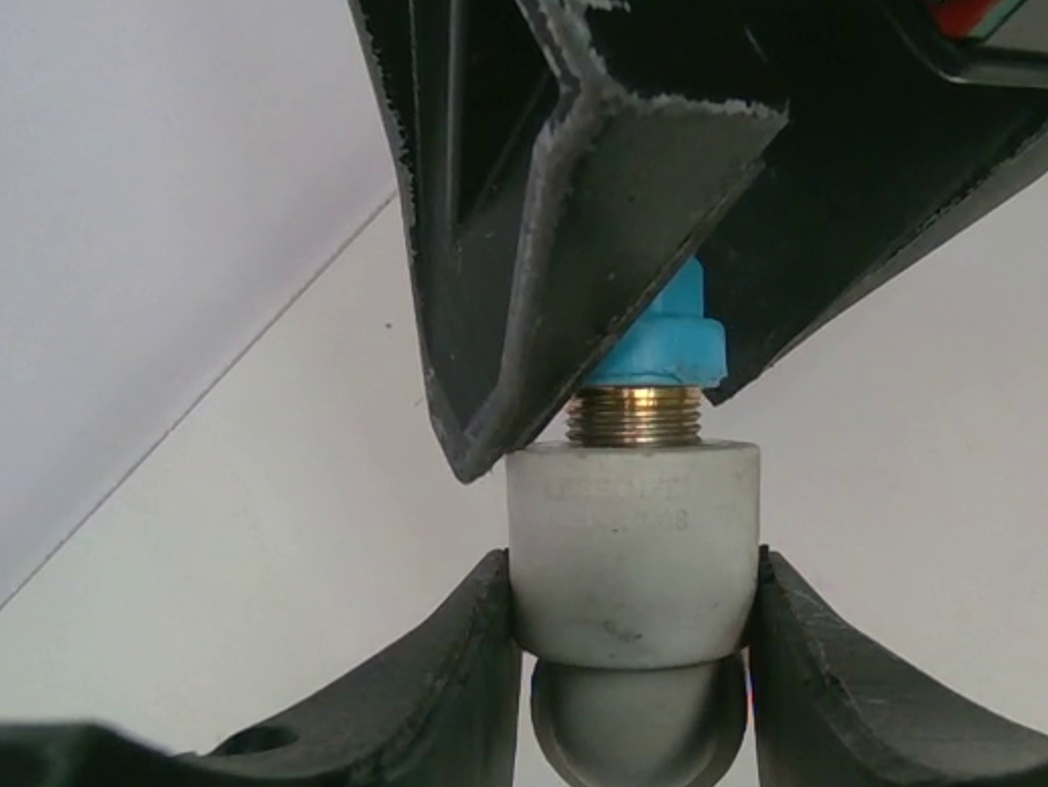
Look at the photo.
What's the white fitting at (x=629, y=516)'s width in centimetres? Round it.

approximately 4 centimeters

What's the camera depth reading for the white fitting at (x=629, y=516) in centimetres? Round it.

approximately 12 centimeters

